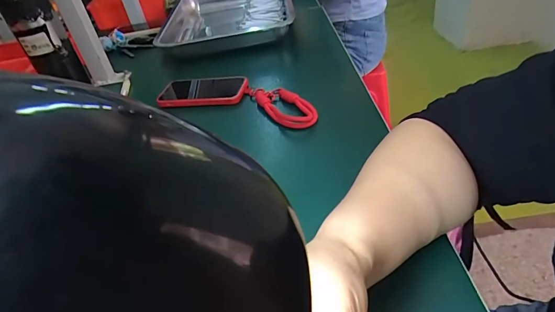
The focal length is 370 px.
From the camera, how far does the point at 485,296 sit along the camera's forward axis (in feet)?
3.423

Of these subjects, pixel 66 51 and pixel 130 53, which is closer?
pixel 66 51

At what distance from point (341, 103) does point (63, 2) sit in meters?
0.568

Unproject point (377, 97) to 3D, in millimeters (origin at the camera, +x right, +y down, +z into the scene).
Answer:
(332, -193, 1226)

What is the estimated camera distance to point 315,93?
81.9cm

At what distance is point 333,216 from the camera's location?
24.0 cm

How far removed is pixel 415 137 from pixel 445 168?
3.9cm

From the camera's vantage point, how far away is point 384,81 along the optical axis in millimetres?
1217

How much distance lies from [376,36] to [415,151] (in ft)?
2.879

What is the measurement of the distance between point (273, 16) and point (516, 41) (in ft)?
6.471

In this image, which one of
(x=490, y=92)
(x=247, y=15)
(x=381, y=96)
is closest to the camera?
(x=490, y=92)

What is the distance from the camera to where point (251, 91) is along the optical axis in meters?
0.545

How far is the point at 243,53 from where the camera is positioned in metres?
0.684

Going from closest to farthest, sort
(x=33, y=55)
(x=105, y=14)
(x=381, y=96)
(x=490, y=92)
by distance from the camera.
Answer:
(x=490, y=92)
(x=33, y=55)
(x=105, y=14)
(x=381, y=96)

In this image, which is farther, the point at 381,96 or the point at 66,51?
the point at 381,96

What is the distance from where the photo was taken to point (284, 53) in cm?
71.4

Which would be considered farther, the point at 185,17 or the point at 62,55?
the point at 185,17

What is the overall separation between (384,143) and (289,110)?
21.0cm

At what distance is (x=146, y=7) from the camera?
949 mm

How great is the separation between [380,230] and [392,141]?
106 millimetres

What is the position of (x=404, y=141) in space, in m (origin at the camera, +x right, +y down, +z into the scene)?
(0.103, -0.012, 0.300)

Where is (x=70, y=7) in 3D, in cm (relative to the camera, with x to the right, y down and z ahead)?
(-33.8, -24.3, 60.4)

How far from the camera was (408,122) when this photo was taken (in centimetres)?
31.7
